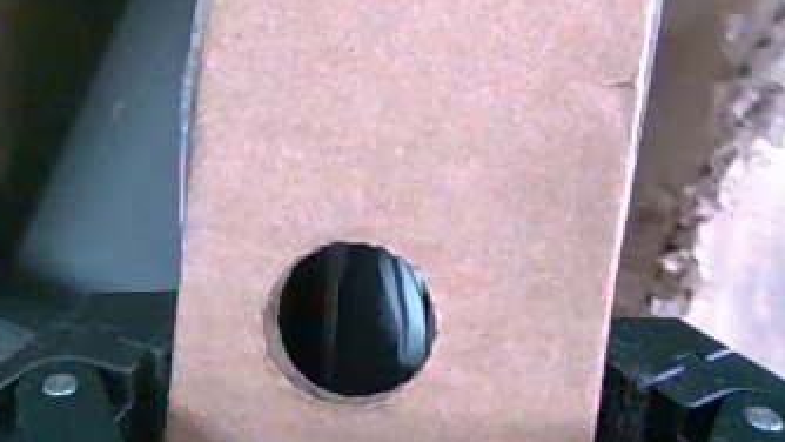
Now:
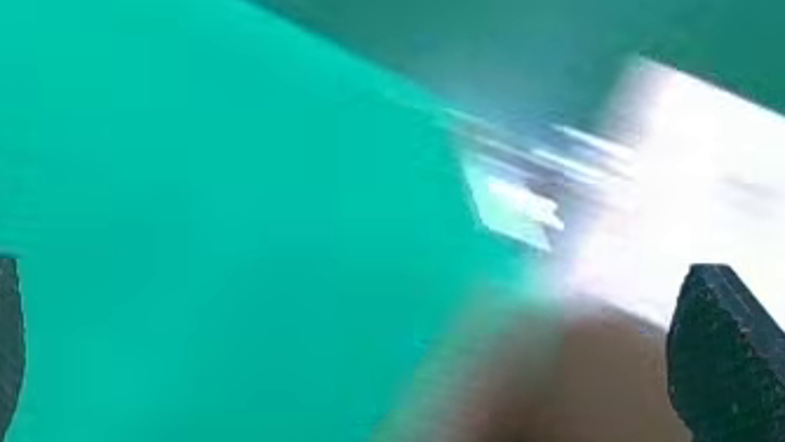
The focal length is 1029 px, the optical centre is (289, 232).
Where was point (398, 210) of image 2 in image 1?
out of view
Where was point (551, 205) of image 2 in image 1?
out of view
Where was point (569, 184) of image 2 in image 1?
out of view
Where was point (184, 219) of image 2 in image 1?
out of view
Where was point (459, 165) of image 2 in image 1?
out of view
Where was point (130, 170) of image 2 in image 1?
out of view
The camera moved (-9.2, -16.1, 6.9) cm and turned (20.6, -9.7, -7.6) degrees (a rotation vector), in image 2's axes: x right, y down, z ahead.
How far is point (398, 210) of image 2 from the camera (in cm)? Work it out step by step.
Same point in image 1: out of view, so can't triangulate
Depth by eye ≈ 54.2 cm
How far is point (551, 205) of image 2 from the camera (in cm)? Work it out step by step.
Same point in image 1: out of view, so can't triangulate
Depth by eye ≈ 53.7 cm
